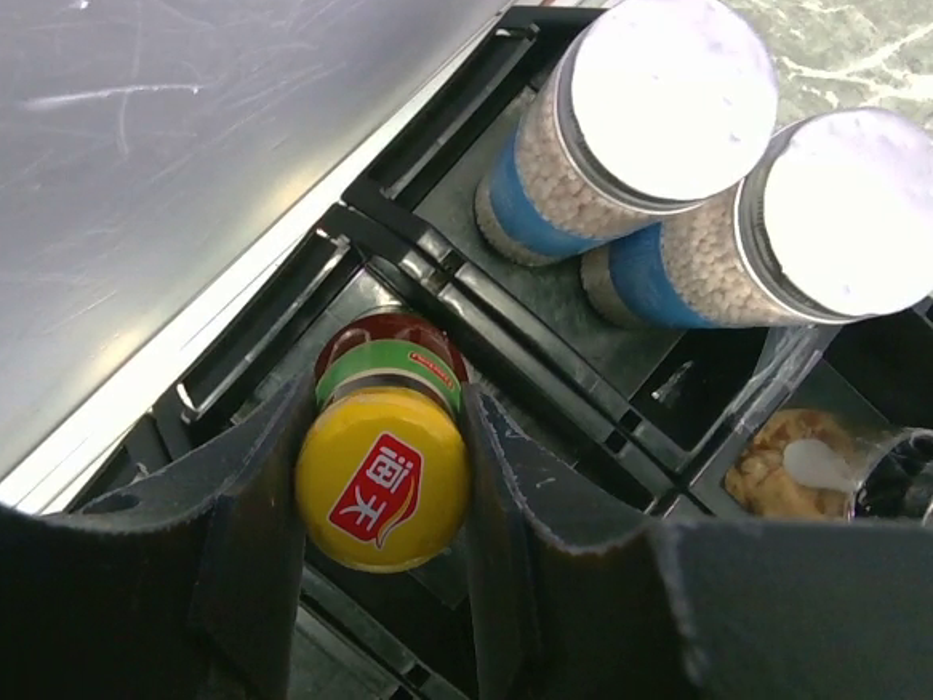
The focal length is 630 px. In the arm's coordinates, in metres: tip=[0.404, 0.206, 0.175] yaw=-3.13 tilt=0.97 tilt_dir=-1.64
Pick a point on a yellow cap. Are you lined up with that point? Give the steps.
Yellow cap: pixel (383, 471)
Spot straight below the gripper: (393, 394)
Offset right in the picture: about -0.004 m
Offset up in the picture: about -0.013 m
Picture right, in the arm's axes = (cos(yaw), sin(yaw)) = (cos(-3.13), sin(-3.13)) = (-1.000, -0.012)
Picture up, in the arm's axes = (-sin(yaw), cos(yaw)) = (0.012, -1.000)
Move = offset right * picture right + offset up * picture up = -0.004 * (-1.000, -0.012) + (-0.013) * (0.012, -1.000) = (0.004, 0.013) m
New position = tip + move = (0.404, 0.206) + (0.004, 0.013) = (0.408, 0.219) m
Length of the move = sqrt(0.004^2 + 0.013^2) = 0.014 m
Lined up (within 0.02 m)? 0.014 < 0.02, so yes
